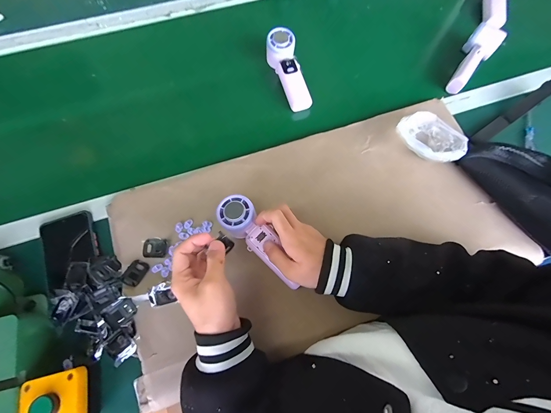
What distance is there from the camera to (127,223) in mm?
438

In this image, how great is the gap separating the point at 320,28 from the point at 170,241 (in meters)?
0.666

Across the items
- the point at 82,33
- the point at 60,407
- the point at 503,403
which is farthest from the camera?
the point at 82,33

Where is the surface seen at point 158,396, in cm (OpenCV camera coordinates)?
(-15.9, 25.8, 36.5)

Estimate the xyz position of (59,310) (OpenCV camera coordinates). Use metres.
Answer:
(-0.307, 0.148, 0.383)

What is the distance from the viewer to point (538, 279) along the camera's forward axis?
293 millimetres

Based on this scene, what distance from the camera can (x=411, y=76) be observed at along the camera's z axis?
0.668m

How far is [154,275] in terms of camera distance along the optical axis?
405mm

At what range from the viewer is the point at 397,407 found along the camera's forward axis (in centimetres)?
19.1

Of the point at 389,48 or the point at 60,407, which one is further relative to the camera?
the point at 389,48

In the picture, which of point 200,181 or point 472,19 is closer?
point 200,181

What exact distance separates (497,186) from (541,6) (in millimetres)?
701

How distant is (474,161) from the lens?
18.08 inches

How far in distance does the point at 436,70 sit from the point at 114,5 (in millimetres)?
763

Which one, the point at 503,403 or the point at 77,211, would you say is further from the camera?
the point at 77,211

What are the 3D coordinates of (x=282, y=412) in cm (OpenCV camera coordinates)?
(0.7, 20.3, 26.6)

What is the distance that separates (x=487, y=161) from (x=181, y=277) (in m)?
0.511

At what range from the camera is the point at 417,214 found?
0.475 meters

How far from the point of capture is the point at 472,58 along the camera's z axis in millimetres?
528

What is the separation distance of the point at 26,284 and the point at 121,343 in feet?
0.609

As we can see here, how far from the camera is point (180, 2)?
620 mm

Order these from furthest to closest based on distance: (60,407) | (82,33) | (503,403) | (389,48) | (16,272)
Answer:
1. (389,48)
2. (82,33)
3. (16,272)
4. (60,407)
5. (503,403)

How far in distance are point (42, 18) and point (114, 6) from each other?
15.3 centimetres
